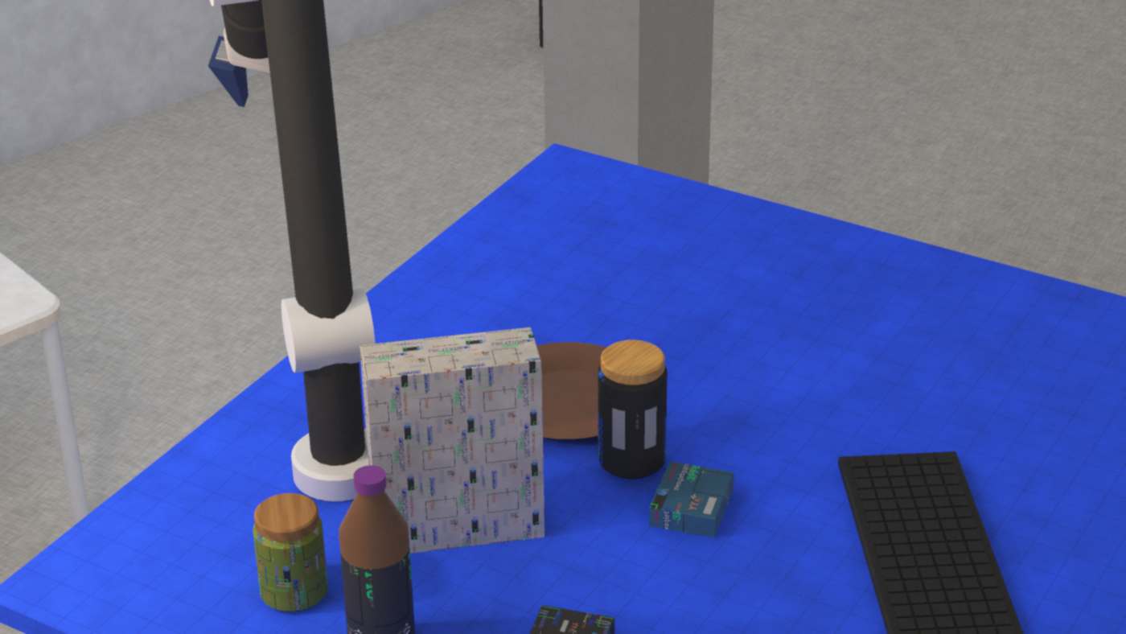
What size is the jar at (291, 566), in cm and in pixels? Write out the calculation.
Physical size ≈ 11.8 cm
Edges: (283, 493), (296, 611)
Size in the image = √((296 - 283)² + (611 - 493)²) = 119 px
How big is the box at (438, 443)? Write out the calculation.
Physical size ≈ 17.7 cm
Edges: (368, 451), (542, 432)
Size in the image = √((542 - 368)² + (451 - 432)²) = 175 px
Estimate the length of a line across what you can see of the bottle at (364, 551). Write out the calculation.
Physical size ≈ 6.5 cm
Edges: (340, 553), (410, 548)
Size in the image = √((410 - 340)² + (553 - 548)²) = 70 px
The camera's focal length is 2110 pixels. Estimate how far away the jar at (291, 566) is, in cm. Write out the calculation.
Depth = focal length · physical size / size in the image = 2110 · 11.8 / 119 = 209.2 cm
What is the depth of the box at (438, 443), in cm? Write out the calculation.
Depth = focal length · physical size / size in the image = 2110 · 17.7 / 175 = 213.4 cm
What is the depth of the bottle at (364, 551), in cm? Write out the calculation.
Depth = focal length · physical size / size in the image = 2110 · 6.5 / 70 = 195.9 cm
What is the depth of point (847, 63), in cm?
504.1
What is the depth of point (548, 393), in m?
2.44
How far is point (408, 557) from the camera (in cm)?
200.3
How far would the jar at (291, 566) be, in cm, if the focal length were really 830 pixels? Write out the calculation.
Depth = focal length · physical size / size in the image = 830 · 11.8 / 119 = 82.3 cm
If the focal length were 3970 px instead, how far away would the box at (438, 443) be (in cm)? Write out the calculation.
Depth = focal length · physical size / size in the image = 3970 · 17.7 / 175 = 401.5 cm
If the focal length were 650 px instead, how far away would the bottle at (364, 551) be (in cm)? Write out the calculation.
Depth = focal length · physical size / size in the image = 650 · 6.5 / 70 = 60.4 cm
